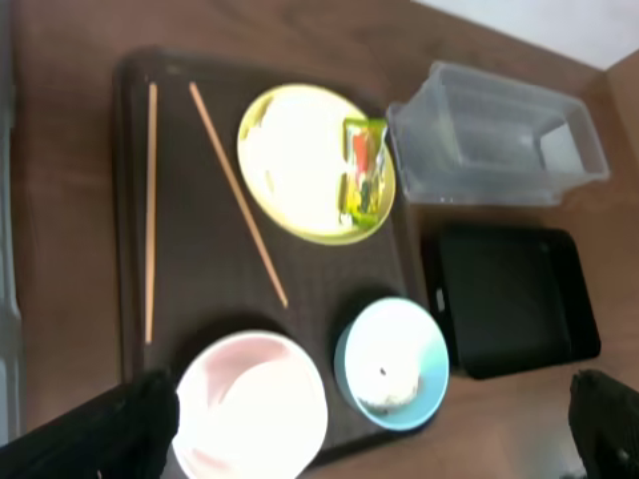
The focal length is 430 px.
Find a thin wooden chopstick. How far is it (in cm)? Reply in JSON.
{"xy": [195, 91], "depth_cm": 42.9}
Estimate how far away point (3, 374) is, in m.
0.251
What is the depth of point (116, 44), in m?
0.407
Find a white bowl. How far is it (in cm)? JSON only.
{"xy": [253, 417], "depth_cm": 36.6}
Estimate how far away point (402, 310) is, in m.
0.452
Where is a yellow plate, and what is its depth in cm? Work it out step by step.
Location: (292, 161)
Endpoints: (265, 91), (364, 237)
Size in pixels = sqrt((364 - 265)**2 + (237 - 91)**2) = 176 px
Actual size ~ 18.6 cm
Distance = focal length * actual size / size in pixels = 430 * 18.6 / 176 = 45.4 cm
